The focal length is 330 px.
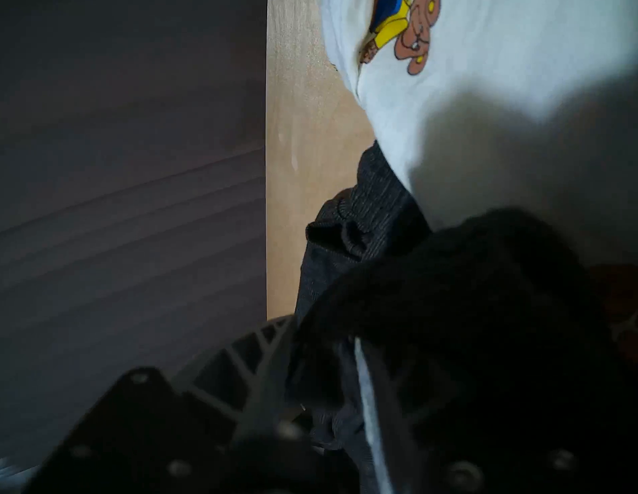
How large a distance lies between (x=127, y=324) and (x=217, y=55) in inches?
36.15

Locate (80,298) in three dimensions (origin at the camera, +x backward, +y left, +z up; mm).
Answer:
(-890, 695, -154)

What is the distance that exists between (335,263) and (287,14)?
152 mm

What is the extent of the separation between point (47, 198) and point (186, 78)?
1.360 ft

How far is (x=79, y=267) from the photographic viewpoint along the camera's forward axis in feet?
2.687

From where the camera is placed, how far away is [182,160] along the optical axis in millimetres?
798

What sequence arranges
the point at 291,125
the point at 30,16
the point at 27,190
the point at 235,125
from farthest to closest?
the point at 235,125 > the point at 27,190 > the point at 30,16 > the point at 291,125

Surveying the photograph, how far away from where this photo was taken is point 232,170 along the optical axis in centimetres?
90.8

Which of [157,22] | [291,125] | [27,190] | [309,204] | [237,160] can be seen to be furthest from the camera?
[237,160]

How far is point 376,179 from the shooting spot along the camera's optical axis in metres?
0.147

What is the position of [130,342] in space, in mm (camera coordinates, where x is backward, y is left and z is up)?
(-1158, 694, -356)

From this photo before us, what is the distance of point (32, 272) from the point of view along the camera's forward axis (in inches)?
29.12

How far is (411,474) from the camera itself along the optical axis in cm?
5.5

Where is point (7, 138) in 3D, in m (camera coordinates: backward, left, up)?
(-0.527, 0.612, 0.207)

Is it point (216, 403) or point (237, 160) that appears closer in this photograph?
point (216, 403)

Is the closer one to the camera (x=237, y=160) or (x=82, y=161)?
(x=82, y=161)

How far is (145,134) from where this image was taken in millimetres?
701

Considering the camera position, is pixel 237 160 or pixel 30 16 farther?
pixel 237 160

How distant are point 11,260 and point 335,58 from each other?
948 millimetres

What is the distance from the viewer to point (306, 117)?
0.207 meters

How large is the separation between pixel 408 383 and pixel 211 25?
30.32 inches

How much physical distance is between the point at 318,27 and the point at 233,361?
0.167m

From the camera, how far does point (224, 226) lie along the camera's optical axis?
1033 millimetres
